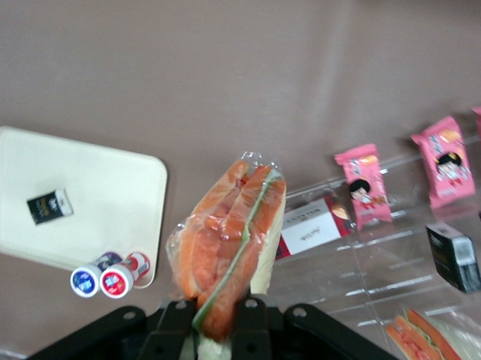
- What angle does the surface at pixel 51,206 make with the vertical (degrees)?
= 88
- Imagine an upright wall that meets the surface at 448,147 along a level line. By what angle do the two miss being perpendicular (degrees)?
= 2
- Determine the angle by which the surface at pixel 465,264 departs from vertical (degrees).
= 89
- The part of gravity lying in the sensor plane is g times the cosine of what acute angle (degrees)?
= 77
